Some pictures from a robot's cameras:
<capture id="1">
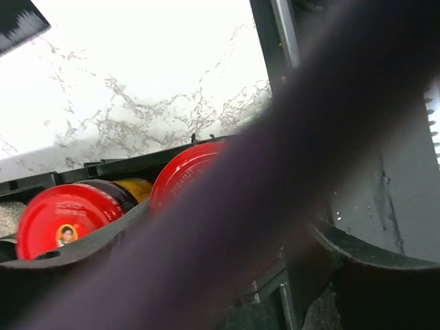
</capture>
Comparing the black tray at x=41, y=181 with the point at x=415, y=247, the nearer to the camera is the black tray at x=41, y=181.
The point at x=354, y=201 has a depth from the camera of 0.272 m.
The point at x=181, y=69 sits 0.278 m from the camera.
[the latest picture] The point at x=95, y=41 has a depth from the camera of 0.282 m.
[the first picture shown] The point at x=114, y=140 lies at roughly 0.286 m from the camera.
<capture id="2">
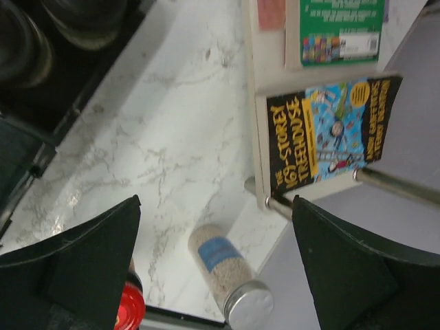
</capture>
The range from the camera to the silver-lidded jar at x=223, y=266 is 0.325 m.
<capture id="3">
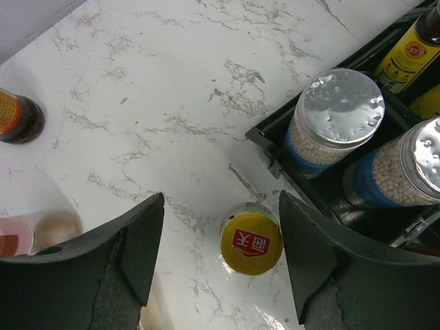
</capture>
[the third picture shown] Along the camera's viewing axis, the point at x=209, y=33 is 0.378 m out.
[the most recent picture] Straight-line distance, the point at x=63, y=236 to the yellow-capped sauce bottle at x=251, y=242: 0.296 m.
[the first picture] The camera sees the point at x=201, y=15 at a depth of 0.275 m.
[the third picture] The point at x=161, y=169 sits 0.348 m from the camera.
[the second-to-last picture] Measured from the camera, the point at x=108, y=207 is 0.350 m away.
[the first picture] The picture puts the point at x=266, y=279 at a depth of 0.212 m.
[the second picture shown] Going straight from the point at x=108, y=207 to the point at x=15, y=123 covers 0.161 m.
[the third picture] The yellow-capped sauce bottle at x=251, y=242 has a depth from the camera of 0.137 m.
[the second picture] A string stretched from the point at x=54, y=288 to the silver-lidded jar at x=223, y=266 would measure 0.273 m.
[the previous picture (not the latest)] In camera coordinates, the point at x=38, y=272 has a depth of 0.066 m.
